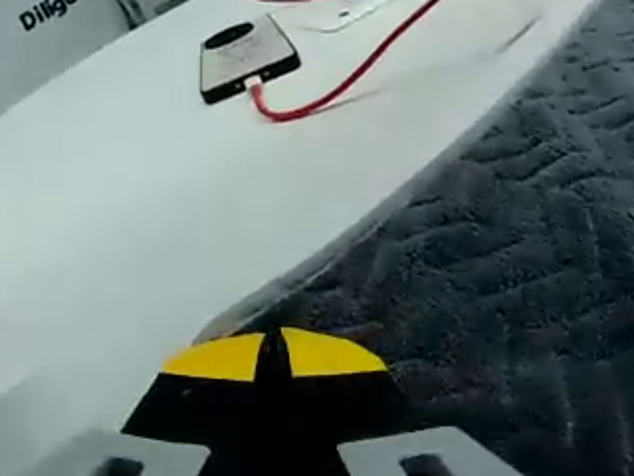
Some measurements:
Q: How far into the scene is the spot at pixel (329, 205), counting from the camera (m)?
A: 0.173 m
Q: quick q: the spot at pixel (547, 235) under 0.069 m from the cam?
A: no
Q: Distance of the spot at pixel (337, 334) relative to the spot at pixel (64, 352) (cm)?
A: 11.9 cm
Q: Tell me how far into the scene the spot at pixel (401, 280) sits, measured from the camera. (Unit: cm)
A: 12.8 cm
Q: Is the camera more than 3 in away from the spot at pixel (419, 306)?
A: yes
